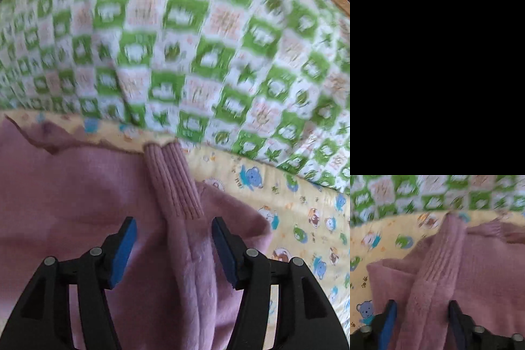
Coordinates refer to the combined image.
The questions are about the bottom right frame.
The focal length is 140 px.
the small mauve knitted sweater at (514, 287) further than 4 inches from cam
Yes

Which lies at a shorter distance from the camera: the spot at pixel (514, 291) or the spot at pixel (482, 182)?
Comparing the spot at pixel (514, 291) and the spot at pixel (482, 182), the smaller distance from the camera belongs to the spot at pixel (514, 291).

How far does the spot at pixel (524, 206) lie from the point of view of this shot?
The distance from the camera to the spot at pixel (524, 206) is 8.4 inches.

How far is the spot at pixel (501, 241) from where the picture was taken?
The spot at pixel (501, 241) lies at roughly 6.6 inches from the camera.

